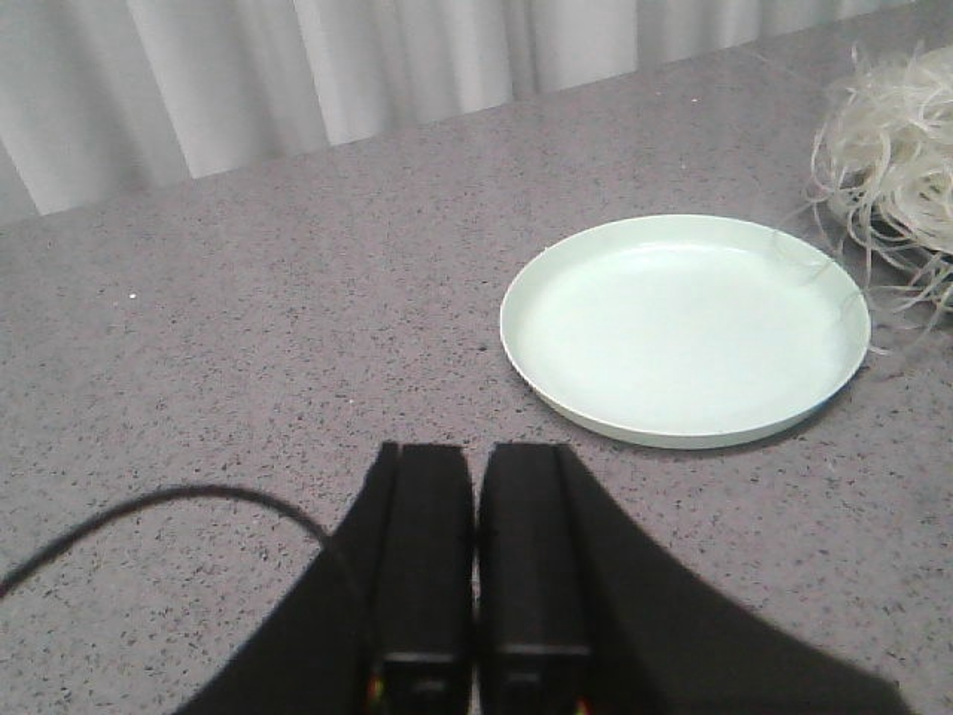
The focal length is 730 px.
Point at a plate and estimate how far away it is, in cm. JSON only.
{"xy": [670, 331], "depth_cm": 40.2}
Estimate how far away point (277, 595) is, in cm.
30.9
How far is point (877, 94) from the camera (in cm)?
39.4
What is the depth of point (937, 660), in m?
0.25
